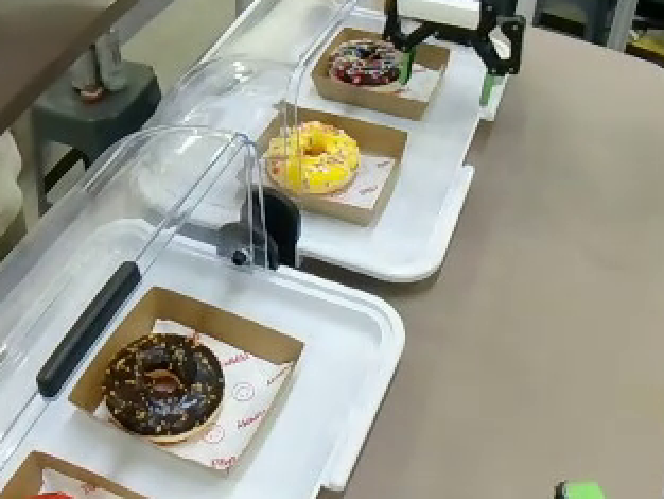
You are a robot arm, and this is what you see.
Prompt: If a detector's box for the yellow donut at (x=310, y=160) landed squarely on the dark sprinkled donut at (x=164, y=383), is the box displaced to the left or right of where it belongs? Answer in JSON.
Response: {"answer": "left"}

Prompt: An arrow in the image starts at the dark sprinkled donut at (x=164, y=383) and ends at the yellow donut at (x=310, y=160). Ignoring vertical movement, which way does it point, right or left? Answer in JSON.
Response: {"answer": "right"}

